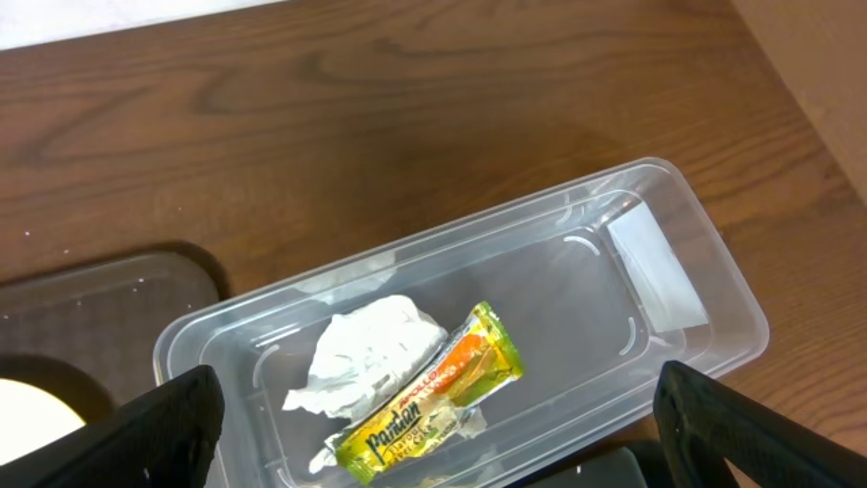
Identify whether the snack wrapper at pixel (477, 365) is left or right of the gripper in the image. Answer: Right, judging by the image.
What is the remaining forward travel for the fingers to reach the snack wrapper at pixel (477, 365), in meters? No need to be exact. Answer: 0.15 m.
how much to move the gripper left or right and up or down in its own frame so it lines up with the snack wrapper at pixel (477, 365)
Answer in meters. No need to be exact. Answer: The gripper should go 0.03 m to the right and 0.12 m down.
